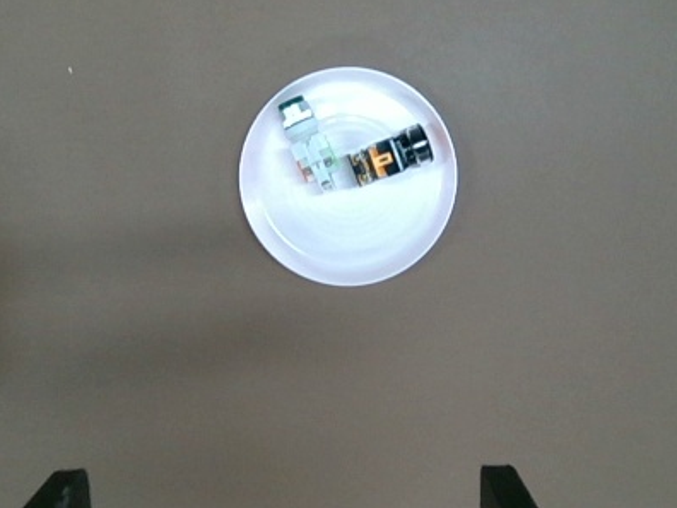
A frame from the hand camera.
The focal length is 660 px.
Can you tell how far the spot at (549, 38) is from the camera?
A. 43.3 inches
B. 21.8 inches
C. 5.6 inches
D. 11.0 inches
B.
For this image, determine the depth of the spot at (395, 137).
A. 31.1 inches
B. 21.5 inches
B.
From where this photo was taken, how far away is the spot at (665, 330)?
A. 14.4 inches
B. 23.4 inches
B.
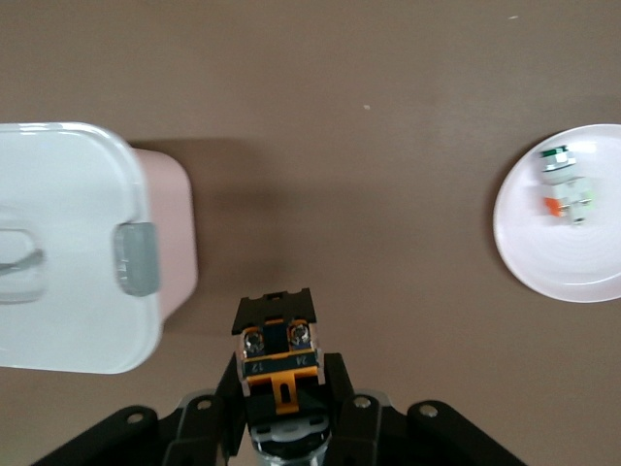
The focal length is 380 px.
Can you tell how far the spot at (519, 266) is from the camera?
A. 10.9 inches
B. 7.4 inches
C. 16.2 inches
C.
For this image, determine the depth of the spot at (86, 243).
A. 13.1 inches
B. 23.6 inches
A.
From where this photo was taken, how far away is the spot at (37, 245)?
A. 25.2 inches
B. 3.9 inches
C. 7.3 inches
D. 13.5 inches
D.
